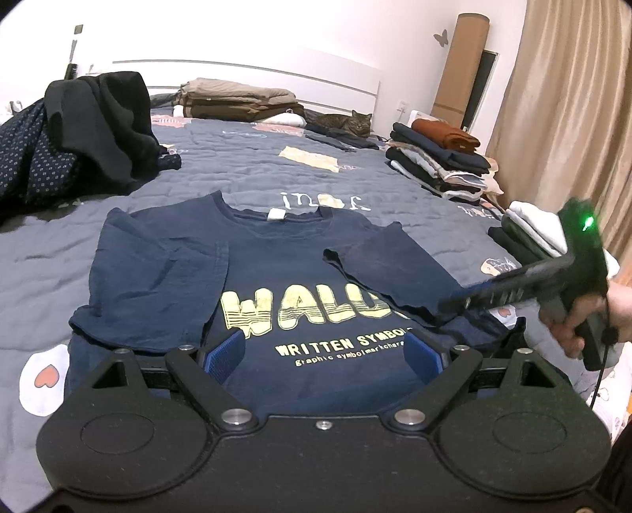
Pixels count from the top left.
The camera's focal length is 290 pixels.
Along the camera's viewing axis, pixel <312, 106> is 169.9 centimetres out.
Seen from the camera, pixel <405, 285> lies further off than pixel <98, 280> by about 16.6 centimetres.
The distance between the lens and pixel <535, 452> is 4.0 centimetres.
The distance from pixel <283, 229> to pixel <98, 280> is 27.7 centimetres.
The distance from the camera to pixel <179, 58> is 124.3 centimetres.
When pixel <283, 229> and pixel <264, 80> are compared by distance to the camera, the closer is pixel <283, 229>.
